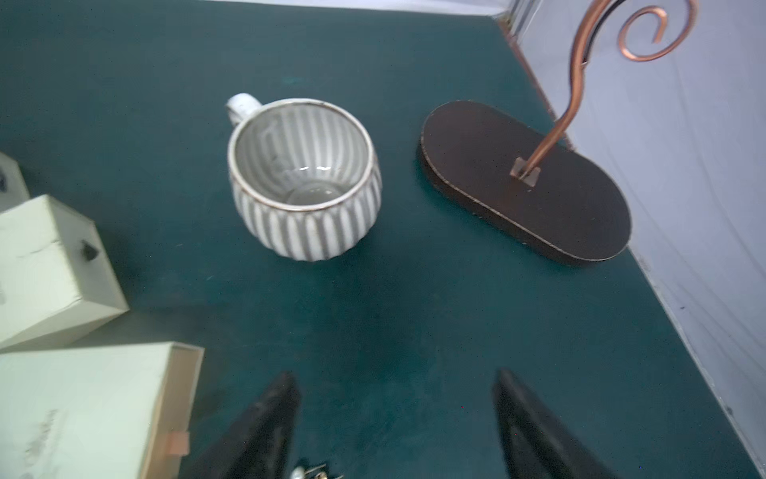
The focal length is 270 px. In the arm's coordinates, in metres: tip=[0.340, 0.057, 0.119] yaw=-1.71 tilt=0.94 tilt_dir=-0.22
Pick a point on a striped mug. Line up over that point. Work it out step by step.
Striped mug: at (304, 178)
Where the gripper would land: (367, 386)
Error right in the picture ≈ -0.061 m
Error up in the picture ≈ 0.147 m
Picture right, in the arm's axes = (cos(yaw), sin(yaw)) = (cos(-1.71), sin(-1.71)) = (-0.139, -0.990)
Picture up, in the arm's axes = (-sin(yaw), cos(yaw)) = (0.990, -0.139)
Move = error right · picture right + error up · picture up = -0.061 · (-0.139, -0.990) + 0.147 · (0.990, -0.139) = (0.154, 0.040) m
Target = tip + move = (0.340, 0.057) + (0.154, 0.040) = (0.494, 0.097) m
Length of the move = √(0.154² + 0.040²) = 0.159 m
Lined up before the move (within 0.02 m)? 0.159 ≥ 0.02, so no
